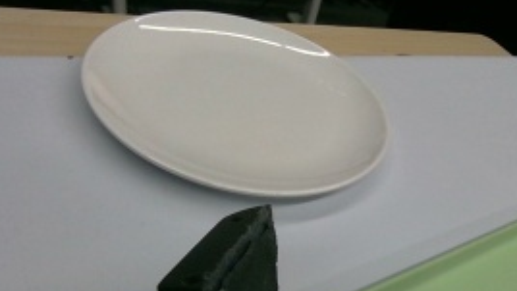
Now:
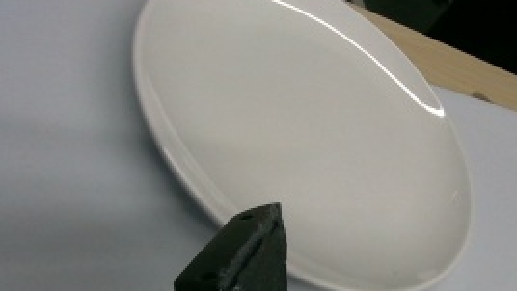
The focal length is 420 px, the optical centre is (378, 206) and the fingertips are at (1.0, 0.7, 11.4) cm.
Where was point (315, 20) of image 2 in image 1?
[229, 36]
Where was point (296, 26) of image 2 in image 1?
[217, 44]
